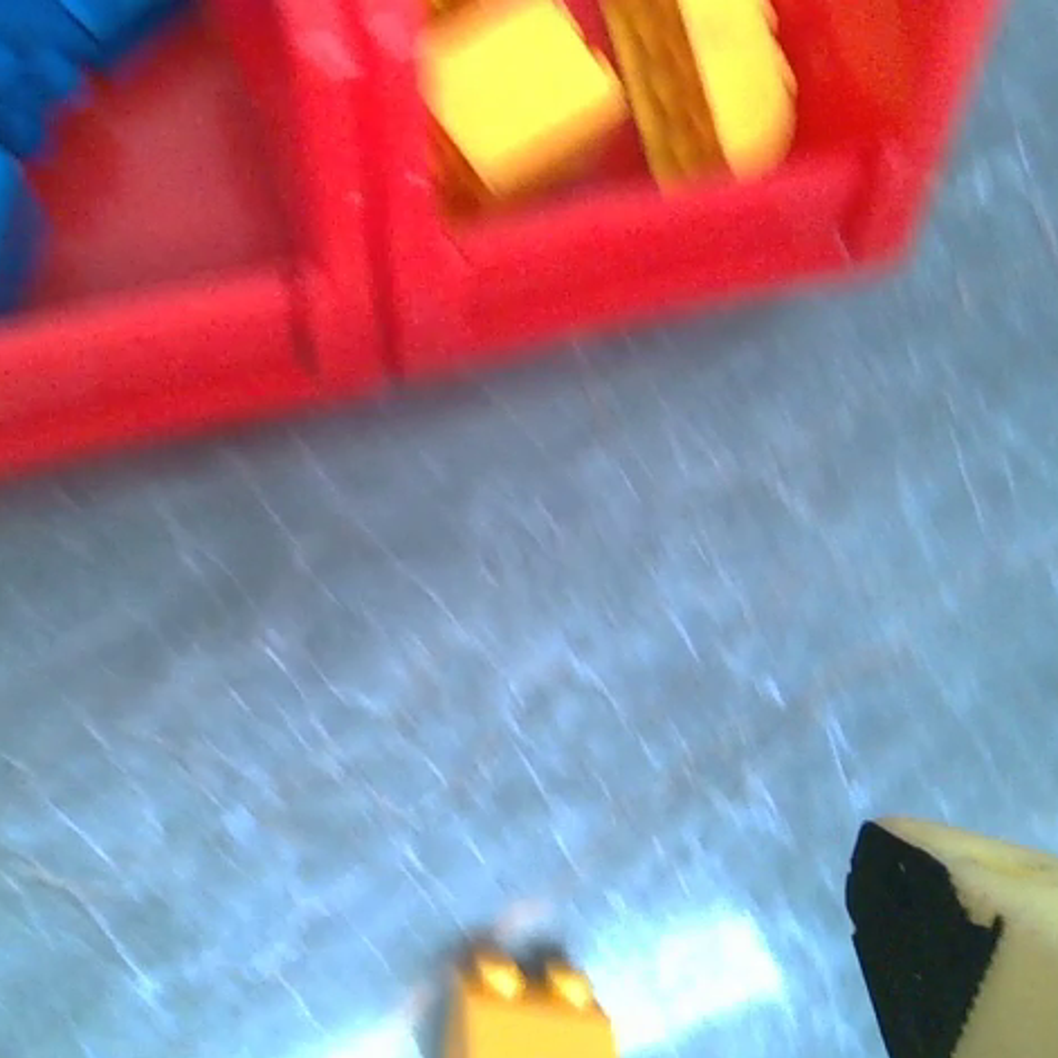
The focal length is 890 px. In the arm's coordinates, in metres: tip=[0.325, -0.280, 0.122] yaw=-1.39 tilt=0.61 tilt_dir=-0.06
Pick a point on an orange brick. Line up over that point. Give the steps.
Orange brick: at (526, 1023)
Where the gripper would land: (336, 760)
Offset right in the image: about 0.037 m
Offset up in the image: about -0.053 m
Image right, in the arm's axes = (cos(yaw), sin(yaw)) = (cos(-1.39), sin(-1.39)) = (0.180, -0.984)
Image up, in the arm's axes = (-sin(yaw), cos(yaw)) = (0.984, 0.180)
Move = offset right * image right + offset up * image up = 0.037 * (0.180, -0.984) + (-0.053) * (0.984, 0.180) = (-0.045, -0.046) m
Goal = tip + move = (0.325, -0.280) + (-0.045, -0.046) = (0.280, -0.326) m
Length of the move = sqrt((-0.045)^2 + (-0.046)^2) = 0.064 m
Lined up to begin with (within 0.02 m)? 0.064 >= 0.02, so no
